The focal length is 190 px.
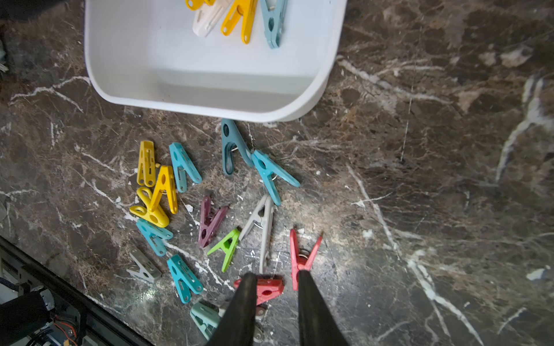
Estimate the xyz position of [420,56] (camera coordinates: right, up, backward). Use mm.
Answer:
(117, 87, -156)

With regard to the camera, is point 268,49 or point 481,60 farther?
point 268,49

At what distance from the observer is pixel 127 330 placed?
0.977 ft

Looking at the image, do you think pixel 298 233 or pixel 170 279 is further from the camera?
pixel 170 279

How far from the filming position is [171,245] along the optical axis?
0.849 feet

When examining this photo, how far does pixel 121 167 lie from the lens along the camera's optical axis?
282 millimetres

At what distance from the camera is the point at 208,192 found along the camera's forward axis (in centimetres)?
23.4

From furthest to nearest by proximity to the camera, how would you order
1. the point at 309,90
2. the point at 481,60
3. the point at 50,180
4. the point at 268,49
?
the point at 50,180, the point at 268,49, the point at 481,60, the point at 309,90

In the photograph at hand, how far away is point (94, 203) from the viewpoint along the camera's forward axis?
0.307 meters

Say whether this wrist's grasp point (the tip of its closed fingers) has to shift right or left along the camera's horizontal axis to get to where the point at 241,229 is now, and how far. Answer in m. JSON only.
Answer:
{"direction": "left", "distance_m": 0.040}

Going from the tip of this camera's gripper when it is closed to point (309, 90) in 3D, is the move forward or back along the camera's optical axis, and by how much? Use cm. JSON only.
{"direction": "forward", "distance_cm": 2.8}

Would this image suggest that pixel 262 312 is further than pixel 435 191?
Yes

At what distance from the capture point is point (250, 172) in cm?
21.3

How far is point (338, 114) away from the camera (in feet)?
0.588

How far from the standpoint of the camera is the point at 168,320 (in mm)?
270

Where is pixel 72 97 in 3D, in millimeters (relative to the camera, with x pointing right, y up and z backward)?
(-326, 112, -310)

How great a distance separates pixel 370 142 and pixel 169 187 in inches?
8.98

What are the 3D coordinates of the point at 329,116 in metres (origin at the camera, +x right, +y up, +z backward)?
(0.051, 0.048, -0.182)

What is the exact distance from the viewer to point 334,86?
7.04 inches

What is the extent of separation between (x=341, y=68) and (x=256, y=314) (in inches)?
9.72

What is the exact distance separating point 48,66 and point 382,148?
0.522 m

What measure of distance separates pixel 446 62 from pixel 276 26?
0.471ft

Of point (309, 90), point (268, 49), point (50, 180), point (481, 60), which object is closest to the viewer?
point (309, 90)

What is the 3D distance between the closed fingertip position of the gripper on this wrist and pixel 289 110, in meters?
0.094

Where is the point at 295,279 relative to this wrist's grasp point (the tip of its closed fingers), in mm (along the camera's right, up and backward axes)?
(19, -48, -95)

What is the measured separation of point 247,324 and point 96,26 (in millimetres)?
280

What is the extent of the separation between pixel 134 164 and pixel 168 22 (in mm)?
178
